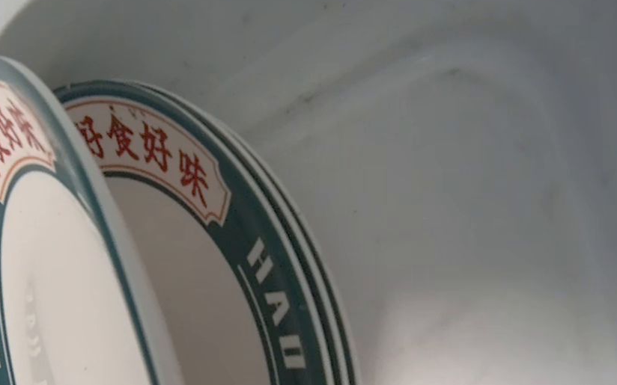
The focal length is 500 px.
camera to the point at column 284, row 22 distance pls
roughly 5.6 inches
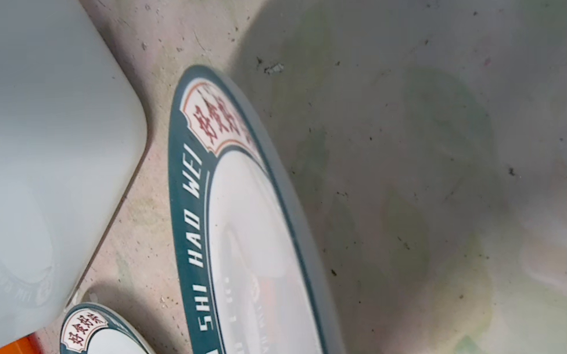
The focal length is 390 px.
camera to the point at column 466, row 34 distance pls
roughly 5.6 inches
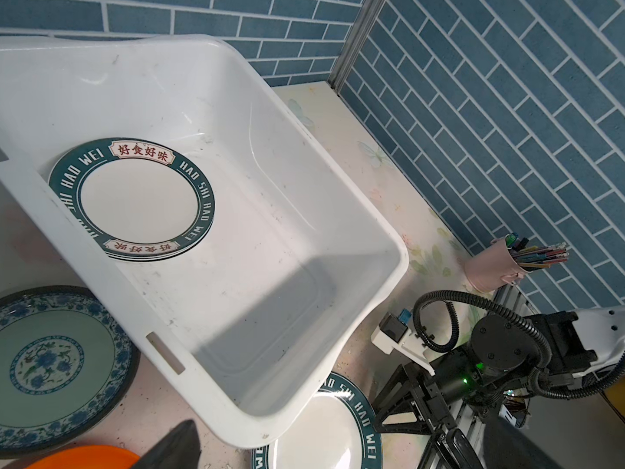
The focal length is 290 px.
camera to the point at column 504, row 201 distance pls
roughly 27.7 inches
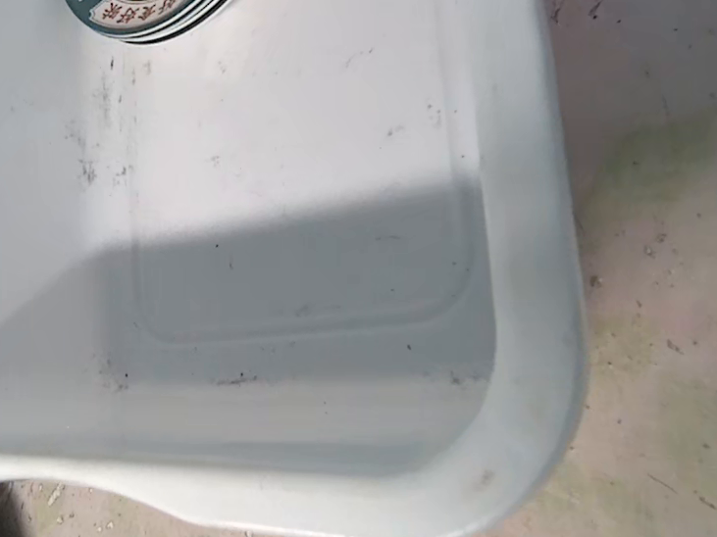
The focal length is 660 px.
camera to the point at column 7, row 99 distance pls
roughly 13.9 inches
